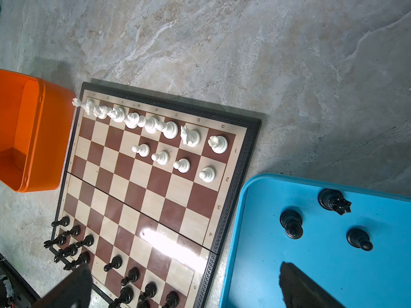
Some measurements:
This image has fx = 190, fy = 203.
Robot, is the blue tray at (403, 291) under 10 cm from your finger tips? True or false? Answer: false
